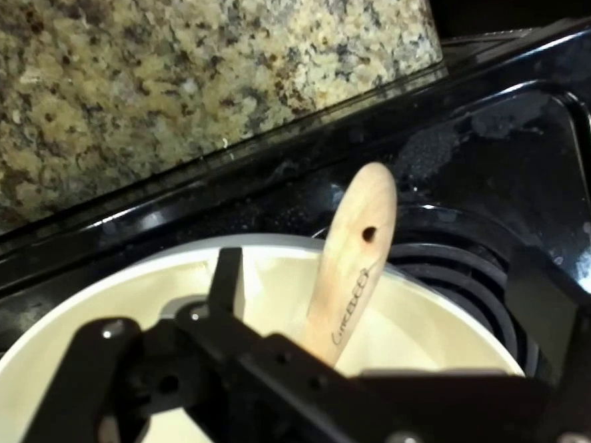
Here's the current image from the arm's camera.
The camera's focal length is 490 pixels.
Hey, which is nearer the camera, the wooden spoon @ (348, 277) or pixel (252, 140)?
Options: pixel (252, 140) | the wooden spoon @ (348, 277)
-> the wooden spoon @ (348, 277)
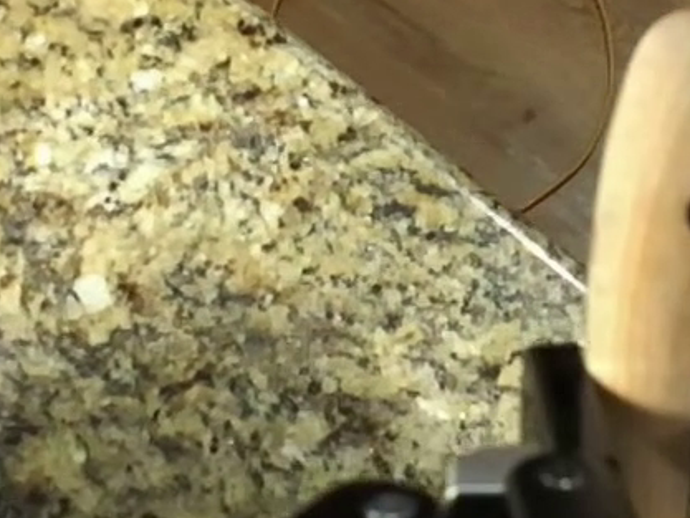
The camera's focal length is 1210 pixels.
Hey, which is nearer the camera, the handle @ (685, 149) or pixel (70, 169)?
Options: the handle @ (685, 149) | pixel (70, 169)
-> the handle @ (685, 149)
